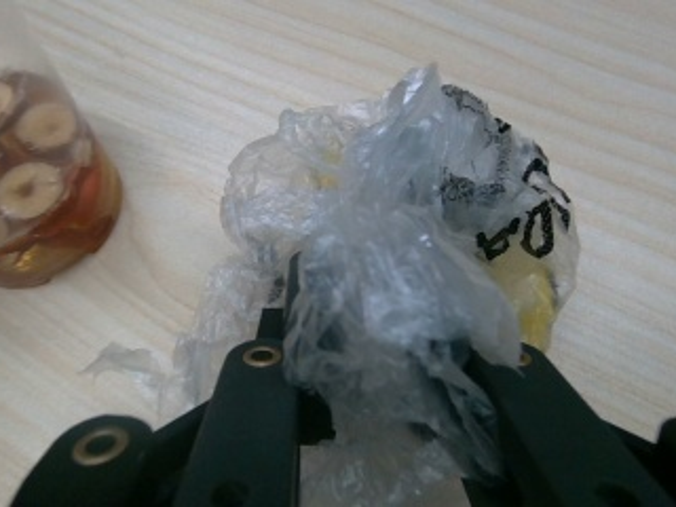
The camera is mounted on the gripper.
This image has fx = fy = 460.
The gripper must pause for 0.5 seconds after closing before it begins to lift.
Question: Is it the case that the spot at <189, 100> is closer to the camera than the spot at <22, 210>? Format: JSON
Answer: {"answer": false}

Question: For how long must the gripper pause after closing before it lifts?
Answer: 0.5 seconds.

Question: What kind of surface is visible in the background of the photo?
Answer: The surface is a pale tabletop with a light wood-grain pattern.

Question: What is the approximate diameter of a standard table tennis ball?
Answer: A standard table tennis ball is approximately 40 millimetres in diameter.

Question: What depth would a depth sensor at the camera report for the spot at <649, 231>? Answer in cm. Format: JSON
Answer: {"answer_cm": 13.1}

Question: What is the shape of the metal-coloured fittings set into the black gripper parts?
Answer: Round and ring-shaped.

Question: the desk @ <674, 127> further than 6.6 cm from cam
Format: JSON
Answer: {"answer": true}

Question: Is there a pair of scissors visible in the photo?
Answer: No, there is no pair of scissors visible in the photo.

